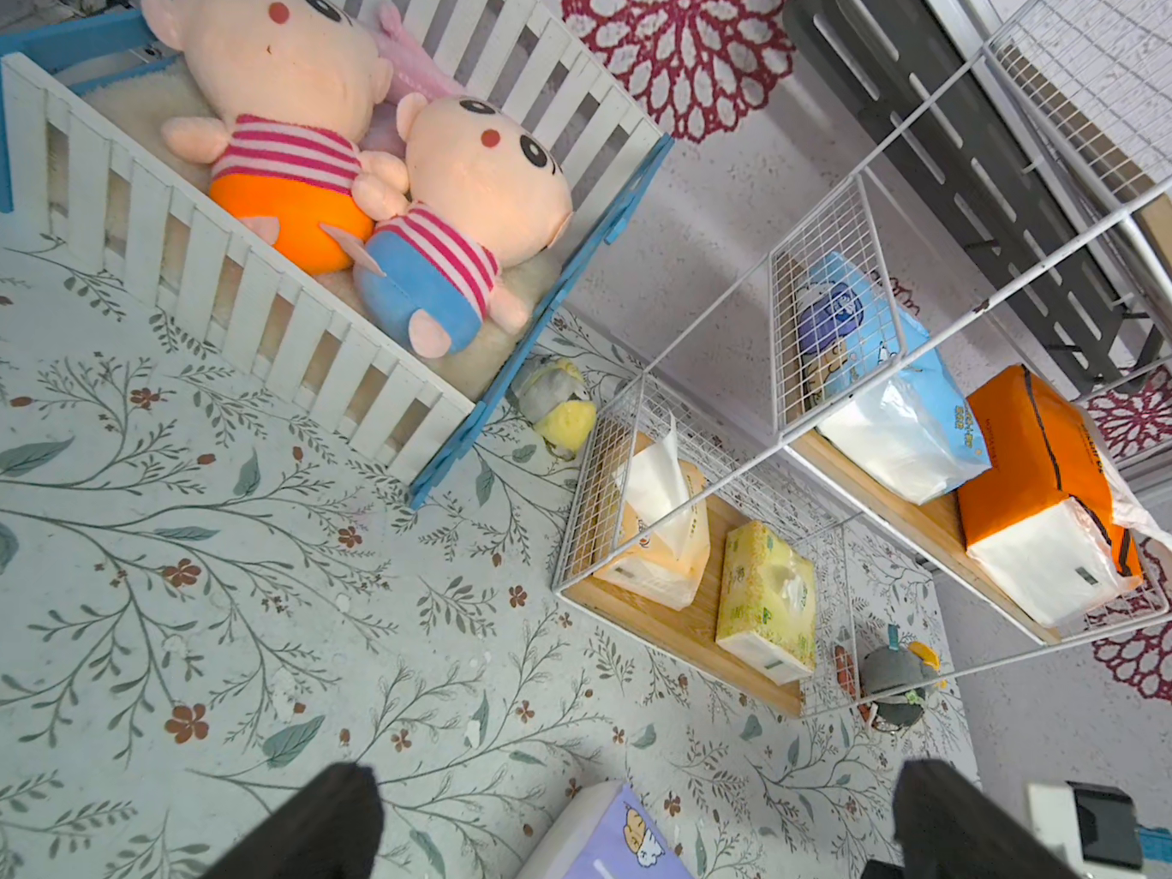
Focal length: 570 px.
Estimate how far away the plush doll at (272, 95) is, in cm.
34.3
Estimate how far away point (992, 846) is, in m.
0.07
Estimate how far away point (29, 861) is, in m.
0.24
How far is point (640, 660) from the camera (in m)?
0.49
